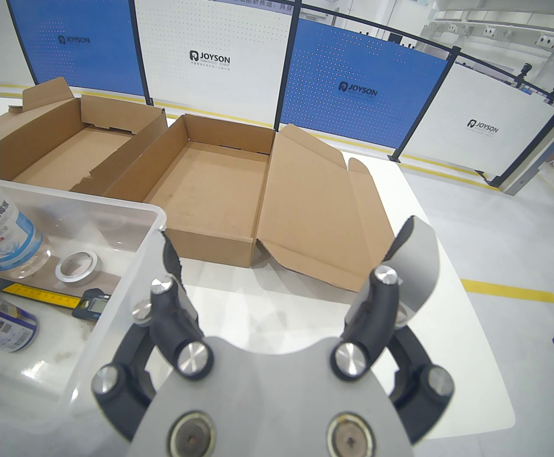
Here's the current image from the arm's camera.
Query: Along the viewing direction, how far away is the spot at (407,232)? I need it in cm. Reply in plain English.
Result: Seen from the camera, the spot at (407,232) lies at a depth of 9 centimeters.
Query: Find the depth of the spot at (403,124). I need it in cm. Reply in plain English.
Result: The depth of the spot at (403,124) is 217 centimeters.
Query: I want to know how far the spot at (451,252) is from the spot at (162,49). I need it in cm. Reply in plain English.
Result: The real-world distance between the spot at (451,252) and the spot at (162,49) is approximately 311 centimeters.
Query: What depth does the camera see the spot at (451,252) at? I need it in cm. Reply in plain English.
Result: The depth of the spot at (451,252) is 149 centimeters.
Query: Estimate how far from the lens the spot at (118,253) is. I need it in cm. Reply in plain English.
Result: The estimated depth of the spot at (118,253) from the camera is 28 centimeters.
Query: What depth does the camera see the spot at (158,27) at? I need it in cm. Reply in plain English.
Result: The estimated depth of the spot at (158,27) from the camera is 178 centimeters.
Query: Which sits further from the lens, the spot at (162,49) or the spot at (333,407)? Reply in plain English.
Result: Comparing the spot at (162,49) and the spot at (333,407), the more distant object is the spot at (162,49).
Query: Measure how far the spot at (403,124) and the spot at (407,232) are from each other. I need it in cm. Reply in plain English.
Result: The vector from the spot at (403,124) to the spot at (407,232) has a length of 266 centimeters.
